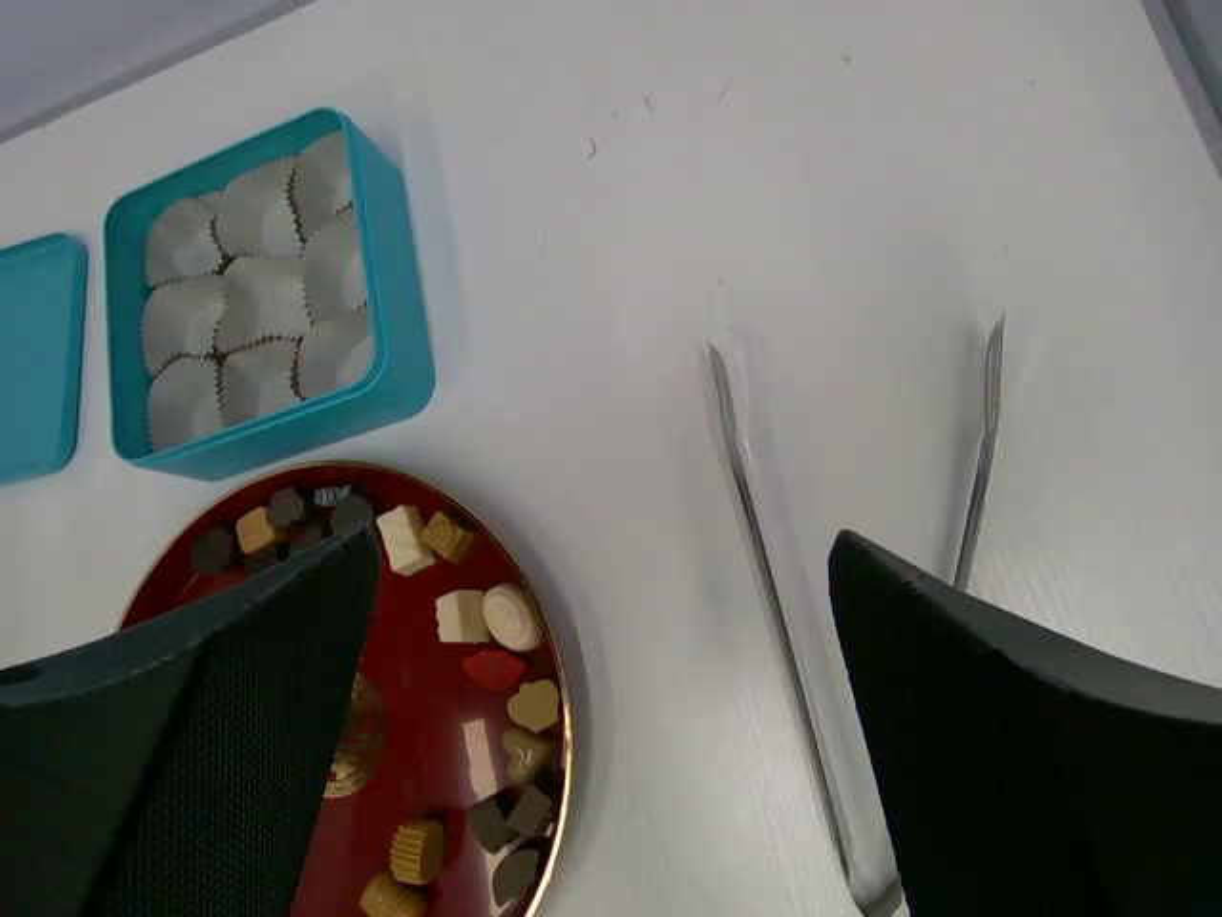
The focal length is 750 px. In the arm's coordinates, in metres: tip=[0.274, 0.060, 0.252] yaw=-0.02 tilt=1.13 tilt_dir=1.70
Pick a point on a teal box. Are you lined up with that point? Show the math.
Teal box: at (396, 390)
Where the gripper would land, going straight down: (754, 601)
Offset right in the image ≈ -0.188 m
Offset up in the image ≈ 0.115 m
Image right, in the arm's axes = (cos(yaw), sin(yaw)) = (cos(-0.02), sin(-0.02)) = (1.000, -0.020)
Image up, in the arm's axes = (-sin(yaw), cos(yaw)) = (0.020, 1.000)
Move = offset right × image right + offset up × image up = -0.188 × (1.000, -0.020) + 0.115 × (0.020, 1.000) = (-0.186, 0.119) m
New position = tip + move = (0.274, 0.060) + (-0.186, 0.119) = (0.088, 0.179) m
Distance to move = √((-0.186)² + 0.119²) = 0.221 m
Lined up (within 0.02 m)? 0.221 ≥ 0.02, so no
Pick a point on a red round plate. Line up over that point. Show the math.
Red round plate: at (417, 755)
Where the gripper would land, going straight down: (754, 601)
Offset right in the image ≈ -0.180 m
Offset up in the image ≈ -0.081 m
Image right, in the arm's axes = (cos(yaw), sin(yaw)) = (cos(-0.02), sin(-0.02)) = (1.000, -0.020)
Image up, in the arm's axes = (-sin(yaw), cos(yaw)) = (0.020, 1.000)
Move = offset right × image right + offset up × image up = -0.180 × (1.000, -0.020) + (-0.081) × (0.020, 1.000) = (-0.182, -0.077) m
New position = tip + move = (0.274, 0.060) + (-0.182, -0.077) = (0.092, -0.017) m
Distance to move = √((-0.182)² + (-0.077)²) = 0.198 m
Lined up before moving (within 0.02 m)? 0.198 ≥ 0.02, so no
